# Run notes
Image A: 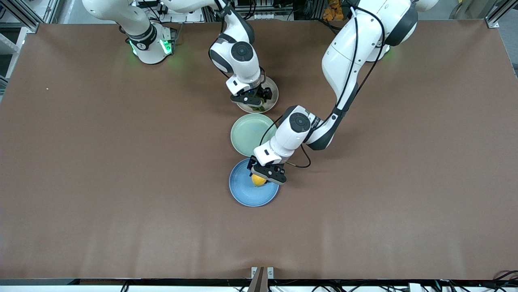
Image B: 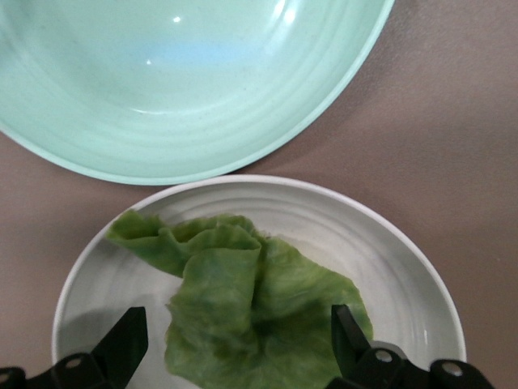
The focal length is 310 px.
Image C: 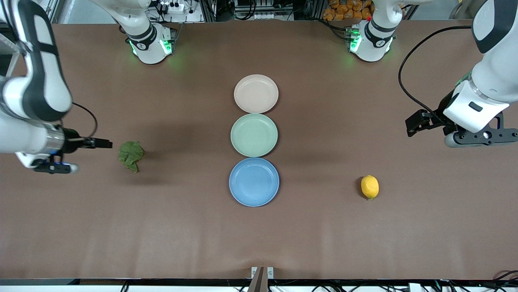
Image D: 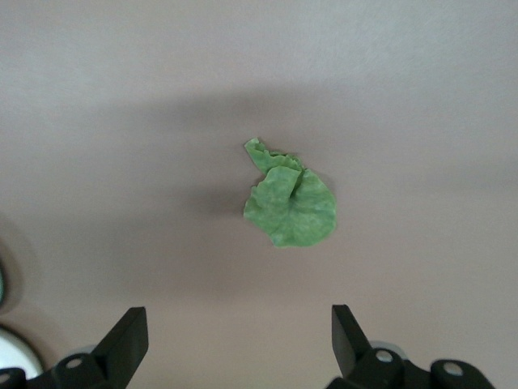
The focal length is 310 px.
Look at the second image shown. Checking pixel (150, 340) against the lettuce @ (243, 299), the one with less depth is the lettuce @ (243, 299).
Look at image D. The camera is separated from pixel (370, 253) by 387 mm.
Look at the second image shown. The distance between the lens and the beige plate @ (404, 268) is 139 mm.
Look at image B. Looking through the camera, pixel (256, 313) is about 148 mm away.
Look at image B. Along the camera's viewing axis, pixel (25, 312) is 181 mm out.
